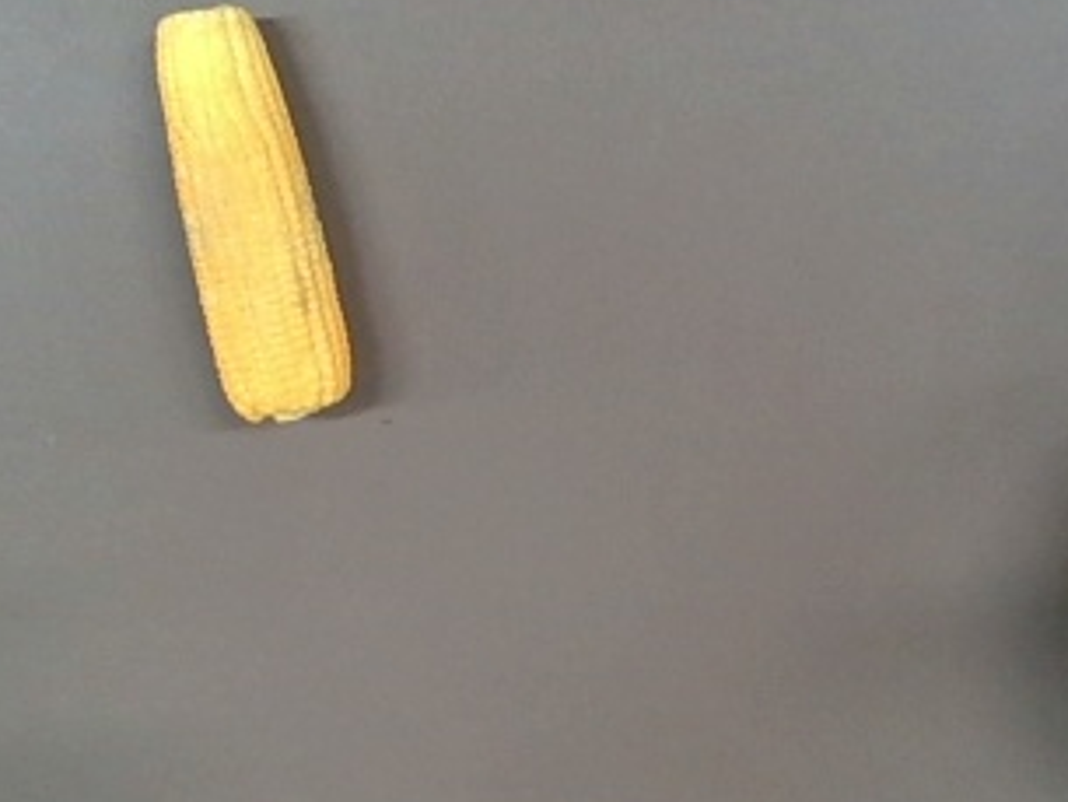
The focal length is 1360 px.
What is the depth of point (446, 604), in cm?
58.0
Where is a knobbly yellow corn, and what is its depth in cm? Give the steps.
Location: (264, 274)
Opposite edges: (198, 12), (299, 416)
Apparent size = √((299 − 198)² + (416 − 12)²) = 416 px
Actual size ≈ 15.3 cm
Depth = focal length × actual size ÷ apparent size = 1360 × 15.3 ÷ 416 = 50.0 cm
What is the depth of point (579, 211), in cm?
53.9
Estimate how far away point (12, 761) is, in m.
0.600
